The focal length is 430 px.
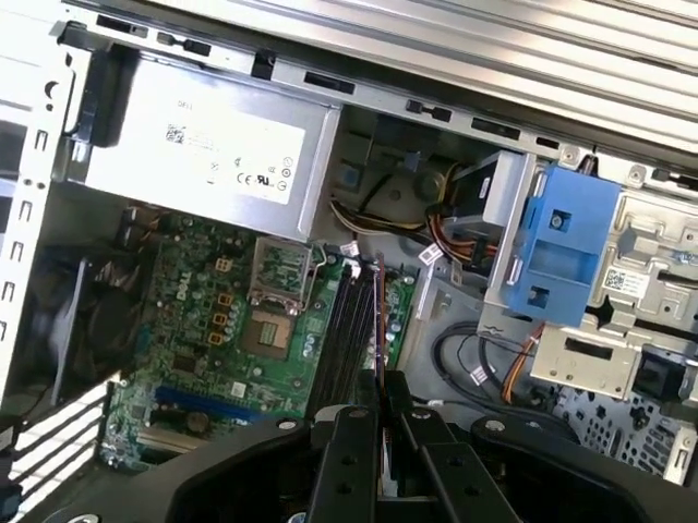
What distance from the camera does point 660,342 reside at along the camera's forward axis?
0.811 ft

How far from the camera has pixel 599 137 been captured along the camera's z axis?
0.226 meters

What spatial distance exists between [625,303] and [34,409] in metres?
0.371

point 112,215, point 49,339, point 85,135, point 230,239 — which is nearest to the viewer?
point 85,135

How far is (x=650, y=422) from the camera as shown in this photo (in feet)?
0.910

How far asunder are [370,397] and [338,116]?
0.160 metres

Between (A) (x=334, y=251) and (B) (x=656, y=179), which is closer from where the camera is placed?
(B) (x=656, y=179)

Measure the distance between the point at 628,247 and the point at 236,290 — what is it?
301mm

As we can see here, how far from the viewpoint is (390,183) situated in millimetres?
392

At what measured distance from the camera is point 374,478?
84 mm

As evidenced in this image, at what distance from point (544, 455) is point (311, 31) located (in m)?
0.393

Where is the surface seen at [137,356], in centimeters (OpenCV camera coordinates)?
(-19.5, 8.3, 39.3)

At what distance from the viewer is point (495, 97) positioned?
0.226 metres

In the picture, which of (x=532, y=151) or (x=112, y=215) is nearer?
(x=532, y=151)

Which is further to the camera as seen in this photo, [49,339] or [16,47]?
[16,47]

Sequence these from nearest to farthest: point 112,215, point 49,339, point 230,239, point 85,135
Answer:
point 85,135, point 49,339, point 112,215, point 230,239

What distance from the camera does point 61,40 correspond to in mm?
221

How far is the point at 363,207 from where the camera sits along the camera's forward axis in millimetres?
389

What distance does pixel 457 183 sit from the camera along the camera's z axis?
12.92 inches

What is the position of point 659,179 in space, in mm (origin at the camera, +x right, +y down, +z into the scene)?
(169, -48, 233)

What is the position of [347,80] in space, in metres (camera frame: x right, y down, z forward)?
(-0.001, -0.099, 0.227)

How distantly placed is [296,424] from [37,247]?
201 millimetres

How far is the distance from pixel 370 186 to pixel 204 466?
326 mm
